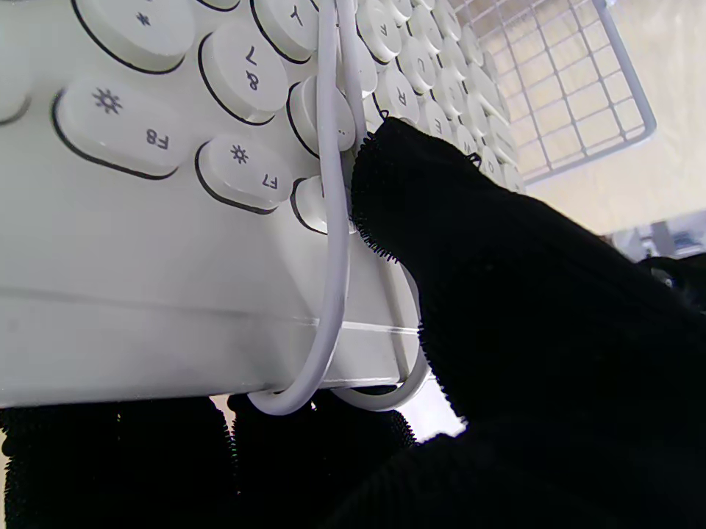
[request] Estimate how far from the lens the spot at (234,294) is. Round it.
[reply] about 8cm
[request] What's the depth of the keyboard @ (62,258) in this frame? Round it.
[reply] about 6cm
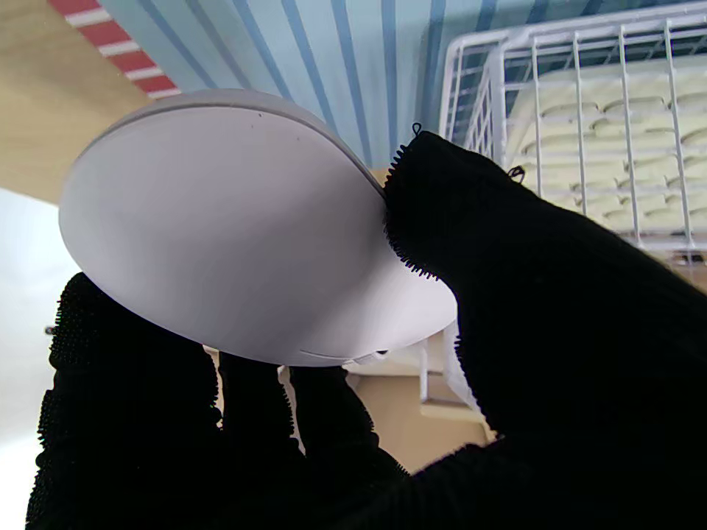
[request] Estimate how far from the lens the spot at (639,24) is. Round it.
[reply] about 15cm
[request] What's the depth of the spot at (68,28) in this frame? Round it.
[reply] about 16cm
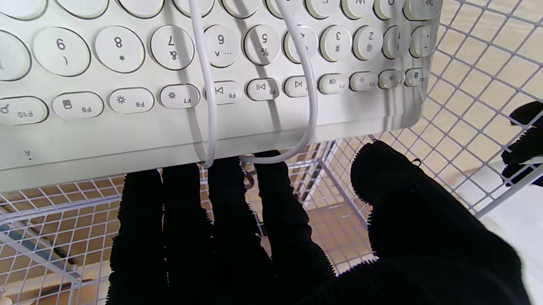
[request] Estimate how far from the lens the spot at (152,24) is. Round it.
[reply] about 7cm
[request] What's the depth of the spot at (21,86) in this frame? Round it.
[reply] about 7cm
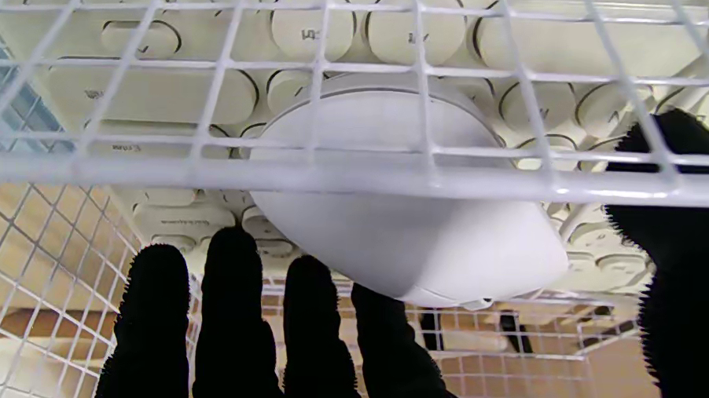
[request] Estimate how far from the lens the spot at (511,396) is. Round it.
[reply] about 42cm
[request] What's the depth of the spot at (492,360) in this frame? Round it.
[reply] about 43cm
